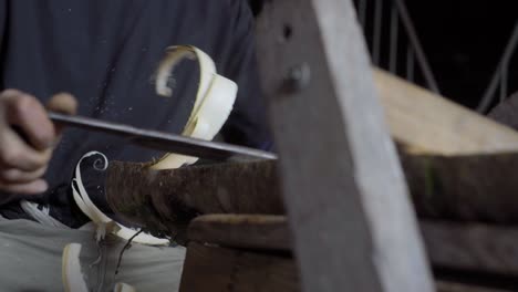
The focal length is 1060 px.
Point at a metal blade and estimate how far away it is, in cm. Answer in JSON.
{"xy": [164, 141], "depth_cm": 116.0}
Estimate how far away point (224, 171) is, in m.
1.191
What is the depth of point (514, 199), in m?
0.931
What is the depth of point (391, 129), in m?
0.973
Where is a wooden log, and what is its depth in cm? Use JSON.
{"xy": [190, 193], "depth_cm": 126.4}
